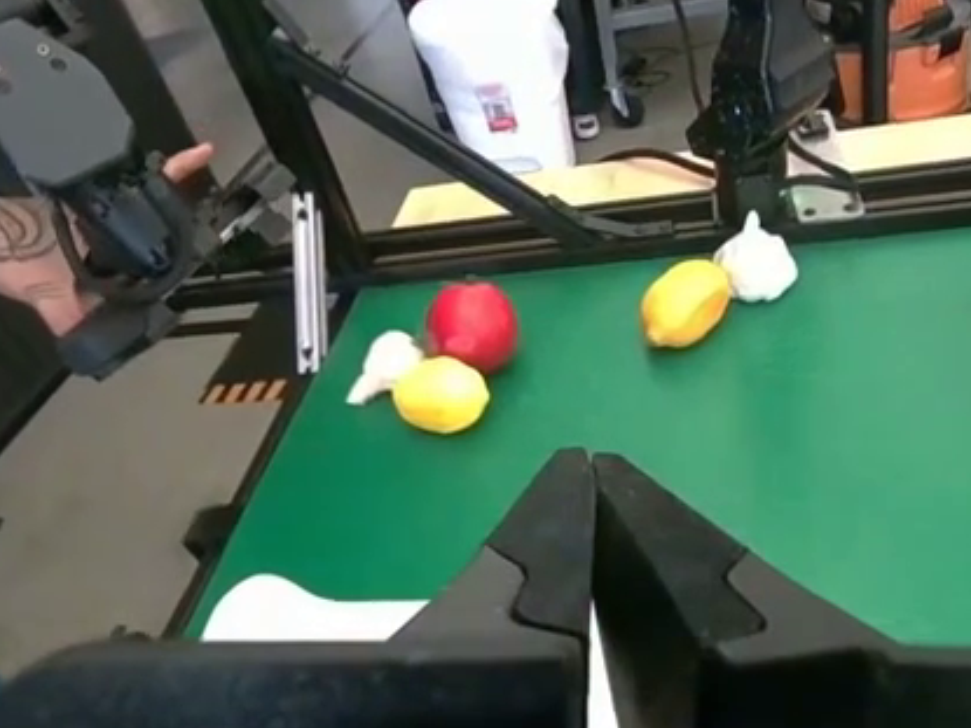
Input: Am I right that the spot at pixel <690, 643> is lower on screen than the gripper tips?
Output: yes
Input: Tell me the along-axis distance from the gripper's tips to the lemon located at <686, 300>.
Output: around 40.8 cm
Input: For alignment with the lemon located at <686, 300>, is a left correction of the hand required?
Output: no
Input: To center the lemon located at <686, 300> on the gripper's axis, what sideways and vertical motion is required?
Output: right: 9.9 cm / down: 9.7 cm
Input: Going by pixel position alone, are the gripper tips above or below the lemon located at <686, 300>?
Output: below
